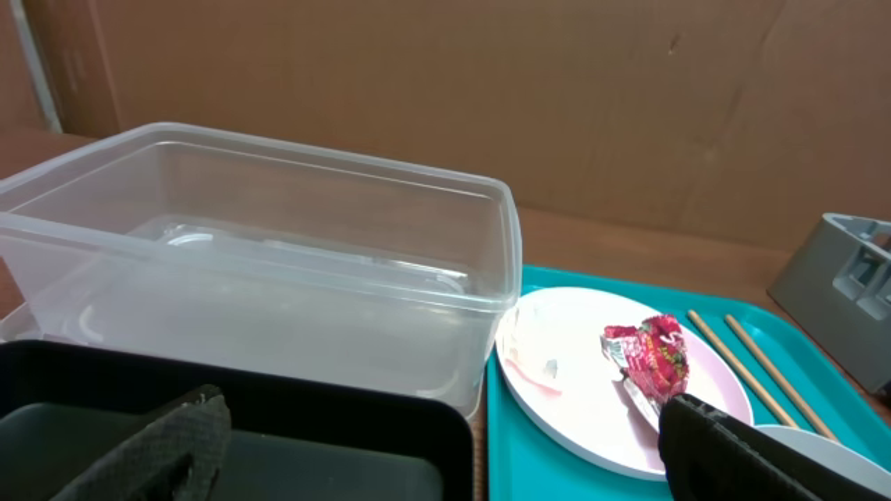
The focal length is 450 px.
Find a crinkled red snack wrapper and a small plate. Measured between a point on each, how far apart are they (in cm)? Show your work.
Crinkled red snack wrapper: pixel (648, 348), depth ≈ 34.1 cm
Small plate: pixel (582, 411), depth ≈ 31.3 cm
Difference in the image plane ≈ 6.9 cm
Depth difference = 34.1 − 31.3 = 2.8 cm
Distance = √(difference in the image plane² + depth difference²) = √(6.9² + 2.8²) = 7.4 cm
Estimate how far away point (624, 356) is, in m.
0.343
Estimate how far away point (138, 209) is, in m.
0.383
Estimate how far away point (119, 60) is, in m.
0.574
